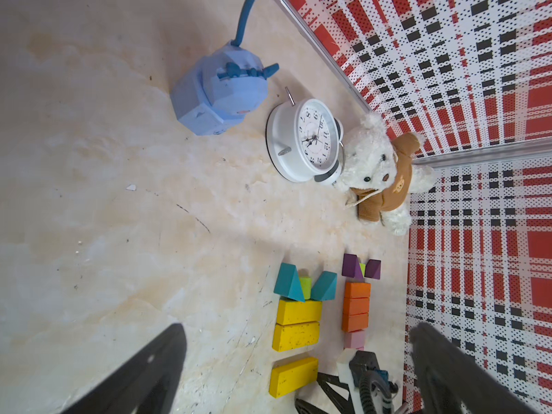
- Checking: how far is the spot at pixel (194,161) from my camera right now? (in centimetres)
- about 26.4 centimetres
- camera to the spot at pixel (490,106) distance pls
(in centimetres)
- about 52.0 centimetres
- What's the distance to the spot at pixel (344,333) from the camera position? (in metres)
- about 0.459 metres
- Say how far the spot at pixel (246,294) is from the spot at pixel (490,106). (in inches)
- about 27.0 inches
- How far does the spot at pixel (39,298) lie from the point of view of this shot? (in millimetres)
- about 186 millimetres
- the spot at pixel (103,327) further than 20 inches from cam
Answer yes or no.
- no
